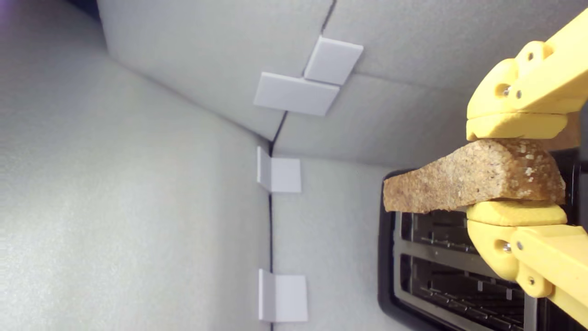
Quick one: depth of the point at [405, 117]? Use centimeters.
approx. 57.0 centimeters
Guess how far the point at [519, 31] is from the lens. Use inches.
approx. 16.6 inches
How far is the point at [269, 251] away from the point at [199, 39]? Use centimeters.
approx. 34.2 centimeters
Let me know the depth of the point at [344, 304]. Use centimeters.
approx. 57.3 centimeters
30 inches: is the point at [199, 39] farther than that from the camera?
no
